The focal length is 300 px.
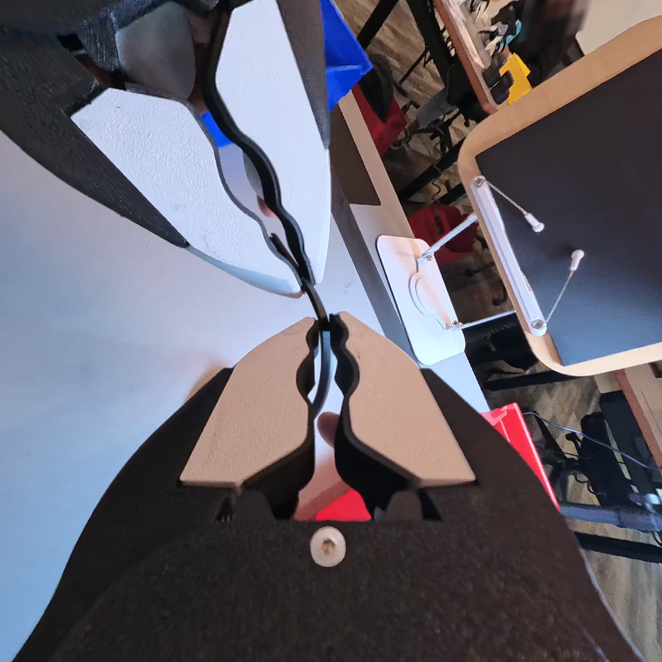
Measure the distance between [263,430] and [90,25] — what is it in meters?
0.104

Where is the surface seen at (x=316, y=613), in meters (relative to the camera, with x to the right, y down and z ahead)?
(-0.002, 0.041, 0.041)

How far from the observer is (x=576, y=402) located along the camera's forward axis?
3.064 meters

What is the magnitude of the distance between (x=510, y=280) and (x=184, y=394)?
0.384 meters

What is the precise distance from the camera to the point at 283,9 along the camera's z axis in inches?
3.41

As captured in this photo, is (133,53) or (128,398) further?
(128,398)

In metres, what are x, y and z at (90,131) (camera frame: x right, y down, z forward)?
(-0.063, -0.052, 0.079)

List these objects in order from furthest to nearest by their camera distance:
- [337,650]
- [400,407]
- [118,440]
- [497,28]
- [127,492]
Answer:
[497,28], [118,440], [400,407], [127,492], [337,650]

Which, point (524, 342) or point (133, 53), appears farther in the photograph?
point (524, 342)

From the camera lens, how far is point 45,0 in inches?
2.54

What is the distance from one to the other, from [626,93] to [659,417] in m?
1.723

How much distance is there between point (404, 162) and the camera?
232.4cm

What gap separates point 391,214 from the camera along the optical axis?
1.787ft

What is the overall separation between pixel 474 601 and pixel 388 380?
54mm

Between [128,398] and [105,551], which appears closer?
[105,551]

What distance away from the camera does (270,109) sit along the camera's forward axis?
0.096 metres

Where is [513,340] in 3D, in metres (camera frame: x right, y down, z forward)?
(1.218, 0.068, 1.982)

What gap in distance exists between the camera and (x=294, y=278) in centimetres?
12.8

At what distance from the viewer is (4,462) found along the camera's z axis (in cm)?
17.6

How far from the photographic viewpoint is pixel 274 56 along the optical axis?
0.090 metres

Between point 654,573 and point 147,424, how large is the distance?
15.943 feet

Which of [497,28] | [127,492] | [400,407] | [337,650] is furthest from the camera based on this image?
[497,28]

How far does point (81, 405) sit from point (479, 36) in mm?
2445
